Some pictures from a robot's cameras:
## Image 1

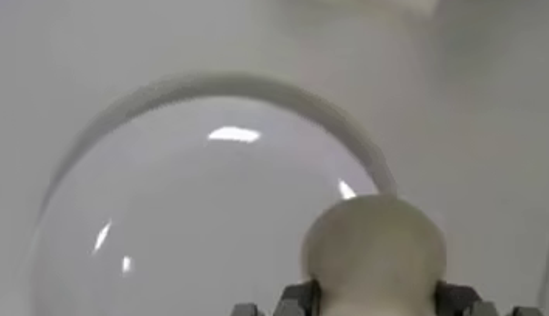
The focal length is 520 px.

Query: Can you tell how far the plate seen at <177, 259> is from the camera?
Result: 18.5 in
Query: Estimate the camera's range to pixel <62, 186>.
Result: 17.4 in
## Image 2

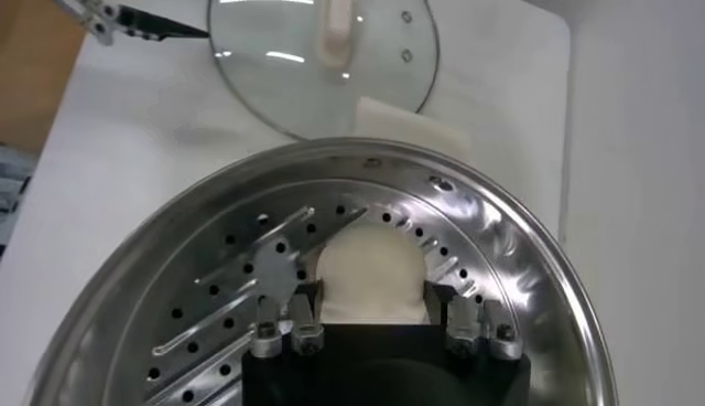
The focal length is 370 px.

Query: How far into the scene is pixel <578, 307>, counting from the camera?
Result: 8.4 in
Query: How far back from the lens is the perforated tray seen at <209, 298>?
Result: 8.9 in
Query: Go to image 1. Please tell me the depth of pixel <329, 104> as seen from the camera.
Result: 19.2 in
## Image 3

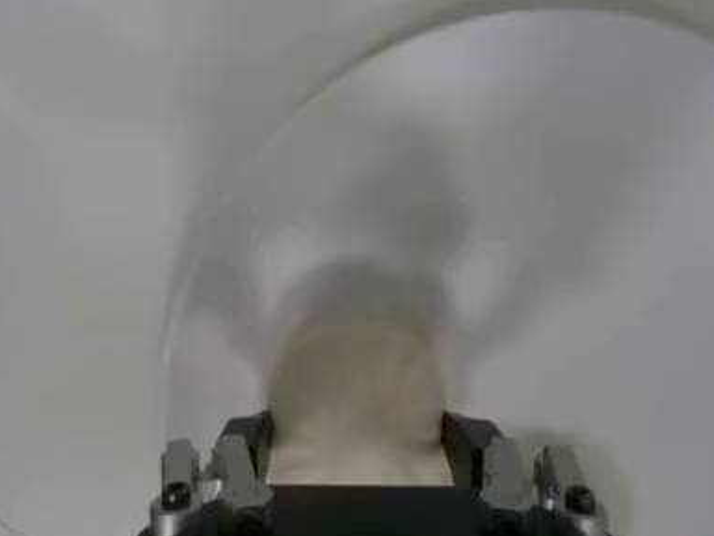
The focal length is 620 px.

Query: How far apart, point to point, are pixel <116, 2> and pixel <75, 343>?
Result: 5.5 in
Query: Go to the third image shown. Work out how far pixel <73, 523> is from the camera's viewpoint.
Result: 9.8 in
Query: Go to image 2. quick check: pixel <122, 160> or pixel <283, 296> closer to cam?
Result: pixel <283, 296>
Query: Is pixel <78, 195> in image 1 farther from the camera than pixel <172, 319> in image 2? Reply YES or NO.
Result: YES
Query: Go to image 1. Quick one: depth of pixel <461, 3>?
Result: 19.8 in
